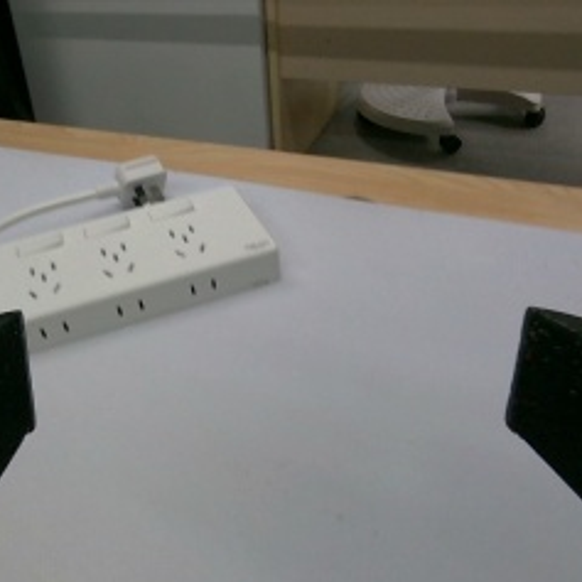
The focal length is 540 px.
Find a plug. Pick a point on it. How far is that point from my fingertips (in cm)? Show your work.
Where the fingertips would meet: pixel (264, 325), depth ~ 11.2 cm
Plug: pixel (138, 173), depth ~ 38.7 cm
Forward = object depth - fingertip depth = 38.7 - 11.2 = 27.5 cm
Right of the fingertips ~ -7.0 cm
Down from the fingertips ~ -9.4 cm
Total distance = sqrt(forward**2 + right**2 + down**2) = sqrt(27.5**2 + (-7.0)**2 + (-9.4)**2) = 29.9 cm
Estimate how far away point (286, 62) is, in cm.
144.7
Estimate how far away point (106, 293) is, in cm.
29.8
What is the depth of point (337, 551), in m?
0.202
